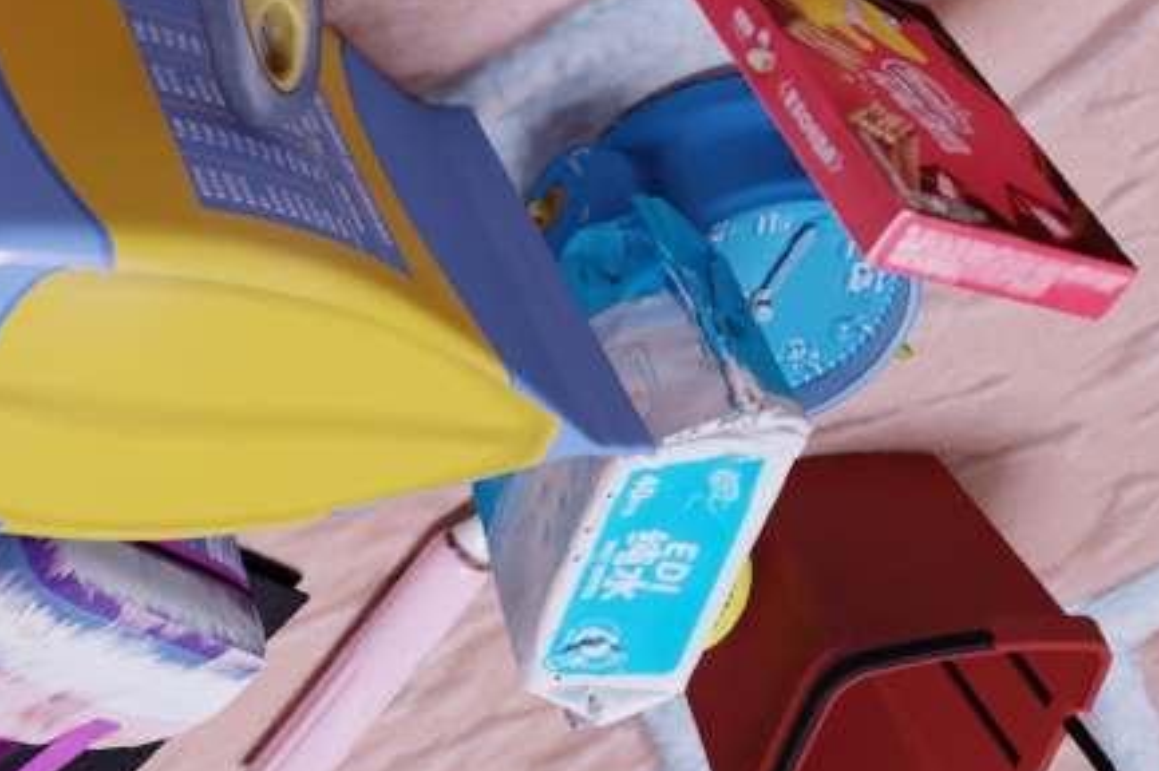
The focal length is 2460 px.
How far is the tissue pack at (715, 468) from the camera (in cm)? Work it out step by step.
Edge pixels: (699, 233), (542, 699)
Actual span ≈ 14.6 cm
Span in the image = √((699 − 542)² + (699 − 233)²) = 492 px
Depth = focal length × actual span / span in the image = 2460 × 14.6 / 492 = 73.0 cm
